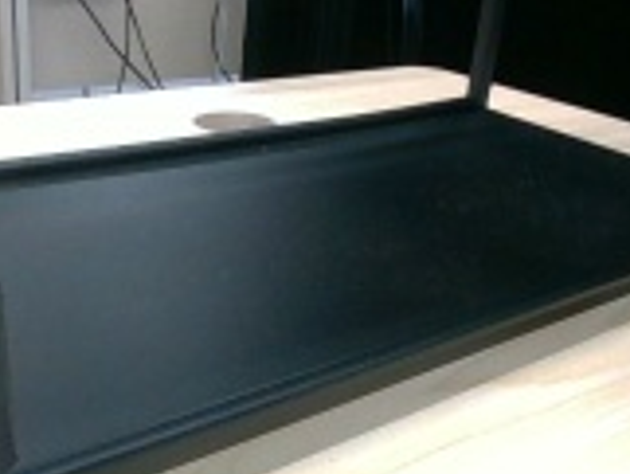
Q1. Please determine how far apart point (x=534, y=268) and point (x=541, y=142) are. Use cm. A rough figure will do.
A1. 17 centimeters

Q2. Figure out whether point (x=25, y=29) or point (x=534, y=268) is nearer the camera.
A2. Point (x=534, y=268)

Q3. Distance from point (x=225, y=350) to point (x=463, y=9)? Use cm. A rough figure will do.
A3. 121 centimeters

Q4. distance camera point (x=463, y=9)
Use cm. A rough figure will do.
A4. 134 centimeters

